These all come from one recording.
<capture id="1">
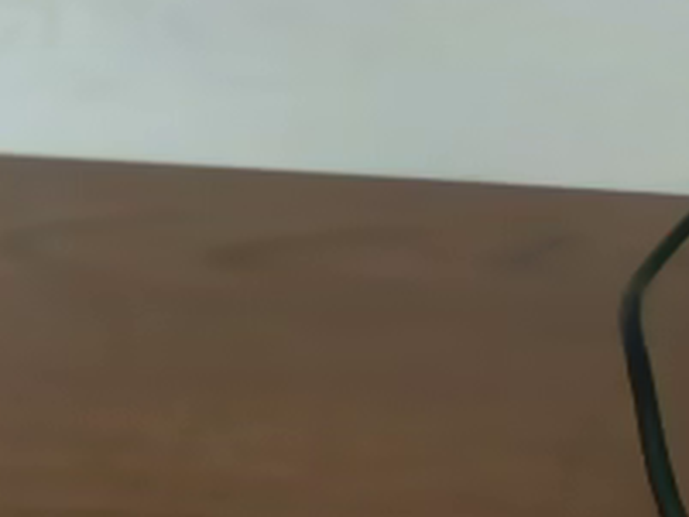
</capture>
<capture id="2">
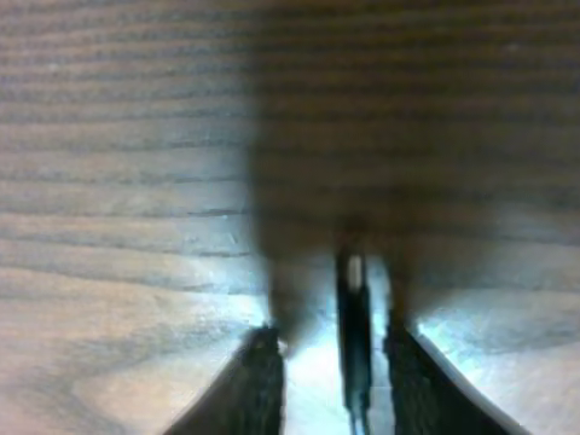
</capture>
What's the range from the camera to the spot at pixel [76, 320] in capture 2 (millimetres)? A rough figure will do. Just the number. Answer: 116
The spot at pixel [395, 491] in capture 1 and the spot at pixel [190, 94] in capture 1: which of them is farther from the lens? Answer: spot at pixel [190, 94] in capture 1
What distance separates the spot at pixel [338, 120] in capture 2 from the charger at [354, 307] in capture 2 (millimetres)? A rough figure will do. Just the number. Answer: 45
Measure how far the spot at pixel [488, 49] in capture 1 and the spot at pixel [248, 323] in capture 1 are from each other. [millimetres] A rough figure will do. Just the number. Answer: 212
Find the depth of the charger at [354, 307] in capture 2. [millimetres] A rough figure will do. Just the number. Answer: 94
